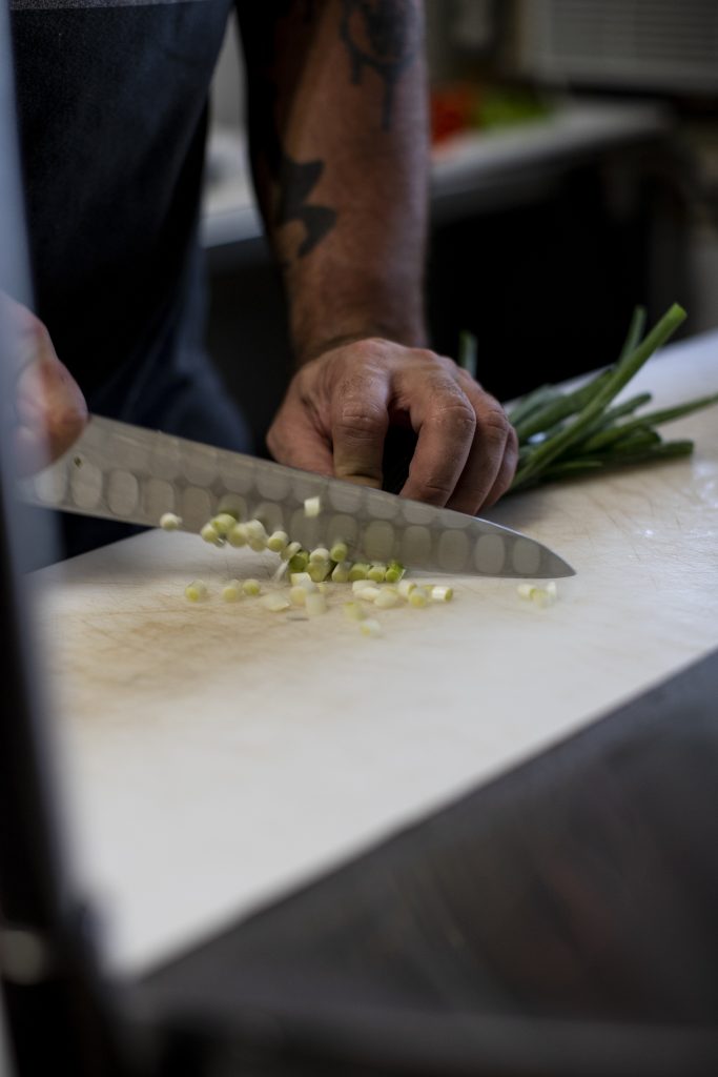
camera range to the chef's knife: 0.710 m.
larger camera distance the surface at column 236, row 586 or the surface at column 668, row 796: The surface at column 236, row 586.
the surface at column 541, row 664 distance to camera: 0.650 m.
